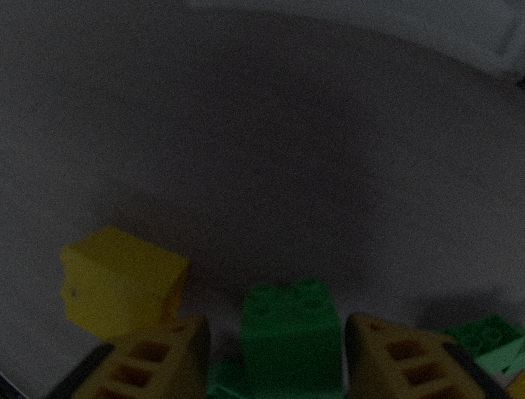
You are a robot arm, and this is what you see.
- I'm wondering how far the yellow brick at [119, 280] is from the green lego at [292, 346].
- 56 millimetres
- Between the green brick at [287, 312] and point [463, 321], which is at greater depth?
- Point [463, 321]
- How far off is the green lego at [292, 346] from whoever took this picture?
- 78 millimetres
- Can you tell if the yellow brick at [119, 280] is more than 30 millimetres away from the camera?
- Yes
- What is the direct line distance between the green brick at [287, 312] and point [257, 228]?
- 33 millimetres
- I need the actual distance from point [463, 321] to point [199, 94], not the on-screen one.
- 167 millimetres
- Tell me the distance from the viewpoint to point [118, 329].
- 82 millimetres
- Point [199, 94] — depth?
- 99 millimetres
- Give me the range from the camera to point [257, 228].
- 107 millimetres
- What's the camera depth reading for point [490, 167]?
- 101 millimetres
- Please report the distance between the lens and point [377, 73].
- 97 millimetres
